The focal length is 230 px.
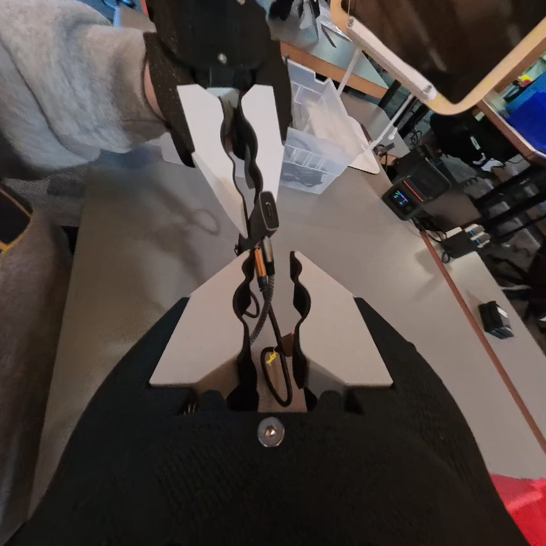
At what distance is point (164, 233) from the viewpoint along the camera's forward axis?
0.28 m

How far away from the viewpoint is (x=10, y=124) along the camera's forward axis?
205mm

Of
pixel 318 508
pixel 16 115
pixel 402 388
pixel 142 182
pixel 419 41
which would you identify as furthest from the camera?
pixel 419 41

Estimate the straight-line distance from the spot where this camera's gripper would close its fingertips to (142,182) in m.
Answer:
0.24

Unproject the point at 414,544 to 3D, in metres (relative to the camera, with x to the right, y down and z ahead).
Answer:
(0.023, 0.044, 0.037)

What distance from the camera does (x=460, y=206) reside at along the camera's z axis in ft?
1.71

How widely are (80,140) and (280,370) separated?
0.31m

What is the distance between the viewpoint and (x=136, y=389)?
2.46 inches

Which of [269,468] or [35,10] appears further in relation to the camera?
[35,10]

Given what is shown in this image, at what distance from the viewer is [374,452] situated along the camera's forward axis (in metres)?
0.05

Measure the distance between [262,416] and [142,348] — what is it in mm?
46

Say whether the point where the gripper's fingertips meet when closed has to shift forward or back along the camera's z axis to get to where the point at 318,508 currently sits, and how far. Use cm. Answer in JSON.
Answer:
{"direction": "back", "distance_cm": 11.3}

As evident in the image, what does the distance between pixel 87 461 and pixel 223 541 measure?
3.4 centimetres

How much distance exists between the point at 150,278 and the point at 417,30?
1.922 ft

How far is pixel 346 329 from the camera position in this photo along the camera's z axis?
80 millimetres

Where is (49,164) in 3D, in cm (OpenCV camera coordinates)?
(-23.9, -11.6, 24.5)

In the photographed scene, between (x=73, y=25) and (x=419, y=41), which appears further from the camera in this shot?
(x=419, y=41)

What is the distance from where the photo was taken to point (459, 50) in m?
0.38

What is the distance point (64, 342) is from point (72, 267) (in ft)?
0.24

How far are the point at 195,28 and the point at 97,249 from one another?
209 millimetres

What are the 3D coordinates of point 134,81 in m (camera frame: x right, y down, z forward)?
(-0.115, -0.159, 0.191)

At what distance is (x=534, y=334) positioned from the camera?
178.4 cm

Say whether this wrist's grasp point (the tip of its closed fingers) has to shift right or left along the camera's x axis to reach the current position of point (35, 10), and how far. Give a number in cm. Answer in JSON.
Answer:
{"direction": "left", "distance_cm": 17.7}

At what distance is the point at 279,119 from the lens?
0.532 ft

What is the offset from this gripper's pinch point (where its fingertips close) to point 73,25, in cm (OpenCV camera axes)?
(-15.5, -18.0, 2.5)

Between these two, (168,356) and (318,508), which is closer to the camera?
(318,508)

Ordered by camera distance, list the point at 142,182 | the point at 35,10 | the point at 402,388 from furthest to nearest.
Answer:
the point at 142,182 > the point at 35,10 > the point at 402,388
